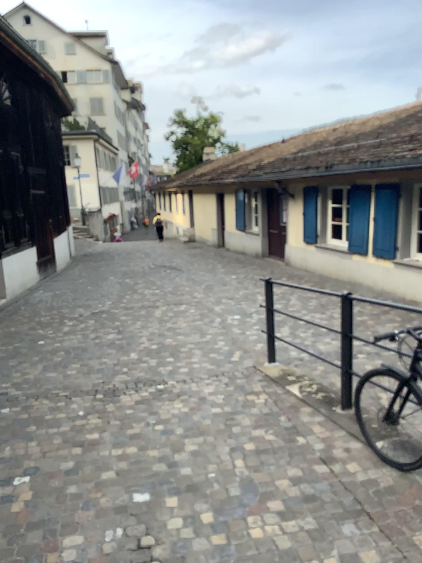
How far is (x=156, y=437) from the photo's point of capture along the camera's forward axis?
347cm

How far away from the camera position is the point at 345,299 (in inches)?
138

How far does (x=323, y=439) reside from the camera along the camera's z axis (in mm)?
3334

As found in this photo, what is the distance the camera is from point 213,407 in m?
4.02

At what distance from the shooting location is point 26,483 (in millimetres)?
2900

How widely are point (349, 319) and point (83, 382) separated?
108 inches

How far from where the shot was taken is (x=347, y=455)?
10.2 ft

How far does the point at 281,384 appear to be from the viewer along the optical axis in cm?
447

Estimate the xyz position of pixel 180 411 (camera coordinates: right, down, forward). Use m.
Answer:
(-0.26, 1.16, 3.94)

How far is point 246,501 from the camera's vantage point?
2641 mm

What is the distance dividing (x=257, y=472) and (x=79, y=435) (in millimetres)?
1433

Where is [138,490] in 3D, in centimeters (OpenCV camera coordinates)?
(-43, 130, 279)

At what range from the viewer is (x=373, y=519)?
243 centimetres

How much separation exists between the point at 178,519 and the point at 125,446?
37.3 inches

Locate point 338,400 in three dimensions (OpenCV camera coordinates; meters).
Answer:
(1.09, 1.06, 3.91)
